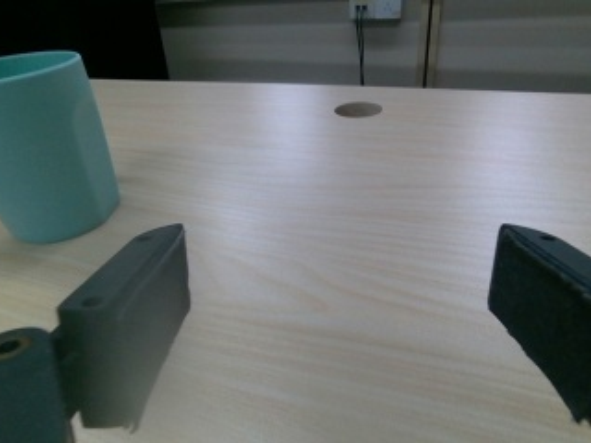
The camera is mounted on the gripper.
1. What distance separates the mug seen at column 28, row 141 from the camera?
Measured from the camera, the mug seen at column 28, row 141 is 21.7 centimetres away.
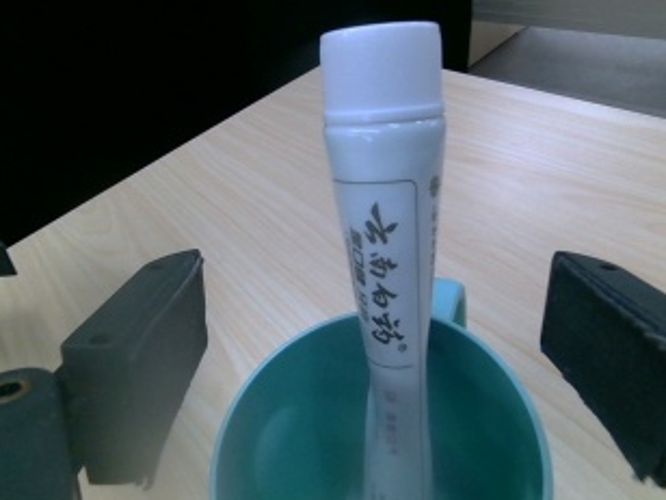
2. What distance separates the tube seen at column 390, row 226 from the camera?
Measured from the camera, the tube seen at column 390, row 226 is 10.0 centimetres away.
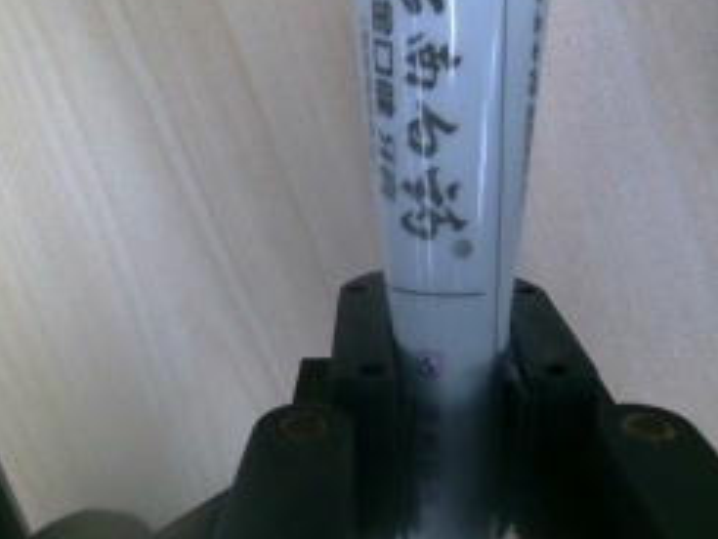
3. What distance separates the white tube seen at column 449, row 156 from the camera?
Measured from the camera, the white tube seen at column 449, row 156 is 6.7 centimetres away.
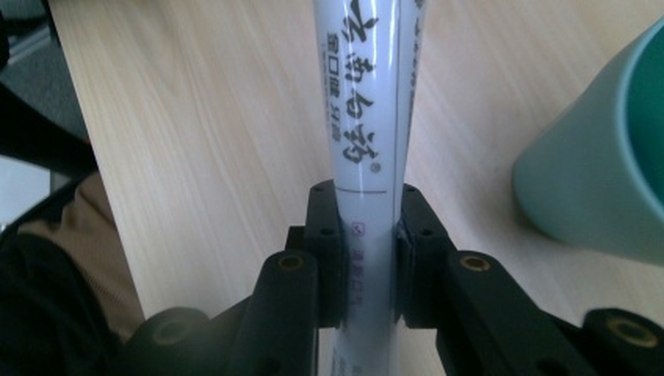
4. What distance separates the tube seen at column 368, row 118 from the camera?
Measured from the camera, the tube seen at column 368, row 118 is 6.7 centimetres away.
